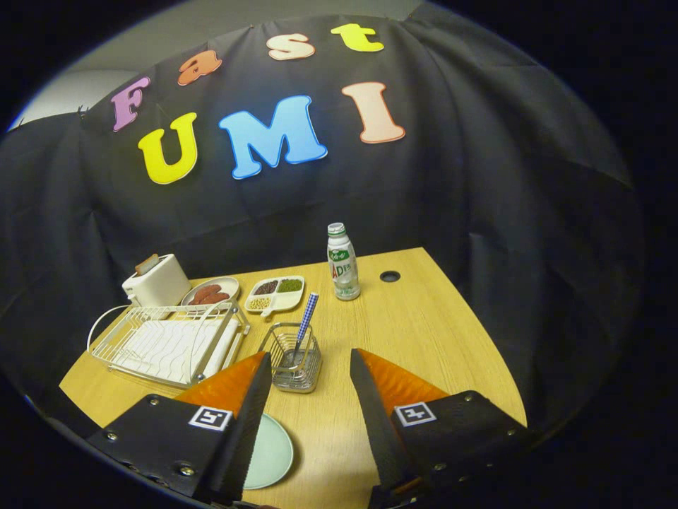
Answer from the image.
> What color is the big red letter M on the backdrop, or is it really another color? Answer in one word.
Blue
> what depth is the wooden table located at x=432, y=339 at
(in centimeters) Reply in plain English.
The distance between the camera and the wooden table located at x=432, y=339 comes out to 37 cm.
> Which is the more faraway one, the surface at x=217, y=147 or the point located at x=305, y=322? Reply in plain English.
Between the surface at x=217, y=147 and the point located at x=305, y=322, the greater distance from the camera belongs to the surface at x=217, y=147.
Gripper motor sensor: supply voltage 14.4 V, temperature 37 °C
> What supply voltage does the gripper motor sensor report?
The gripper motor sensor reports a supply voltage of 14.4 V.
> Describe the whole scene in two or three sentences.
A two-jawed gripper reaches over a light wooden table that holds a white toaster, a wire rack, a divided dish of small foods, a bottle, a wire basket with a checked-handled utensil, and a plate. Behind the table hangs a dark cloth decorated with large letters.
